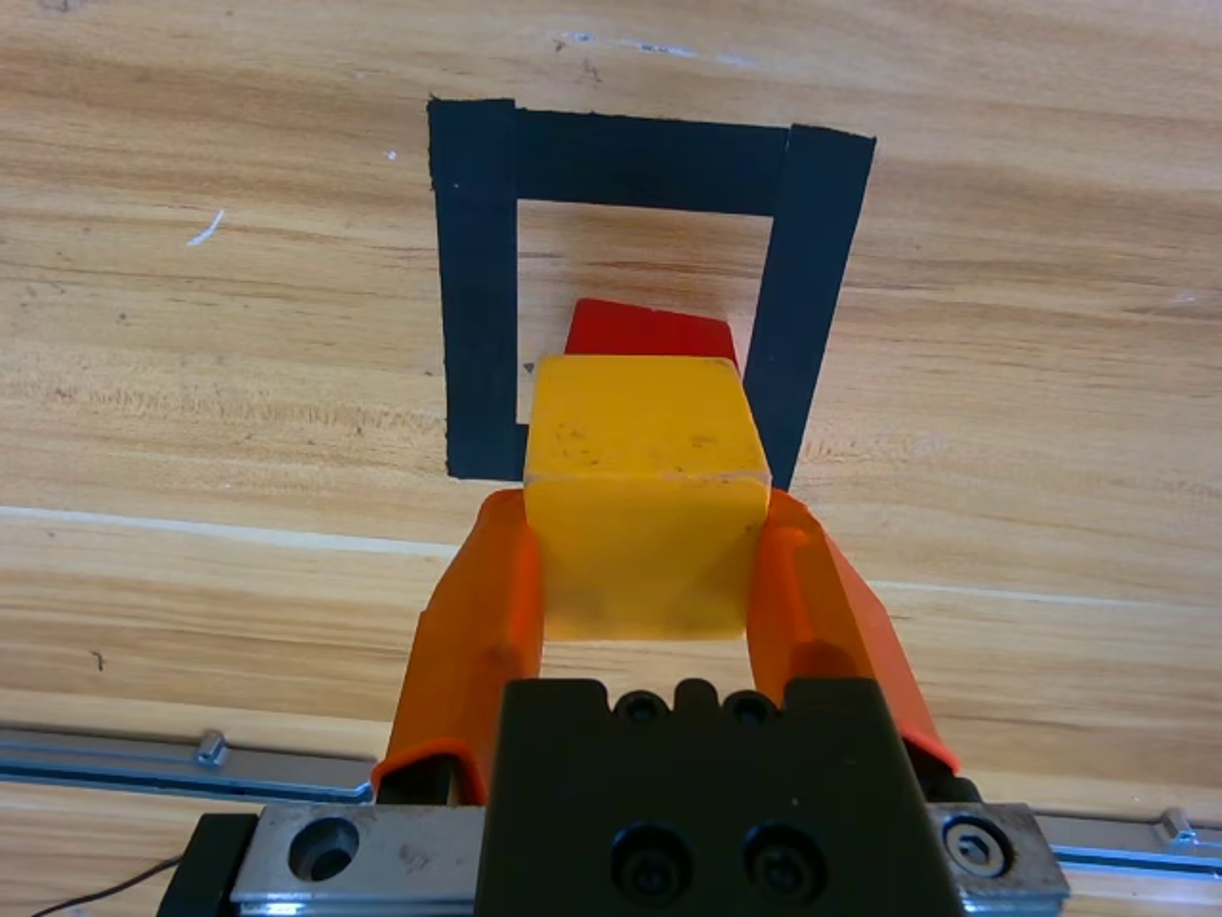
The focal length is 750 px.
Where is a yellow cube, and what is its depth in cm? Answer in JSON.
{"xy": [646, 467], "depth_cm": 12.6}
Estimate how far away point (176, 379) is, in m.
0.212
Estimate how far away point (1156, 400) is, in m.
0.202
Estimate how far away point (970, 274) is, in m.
0.185
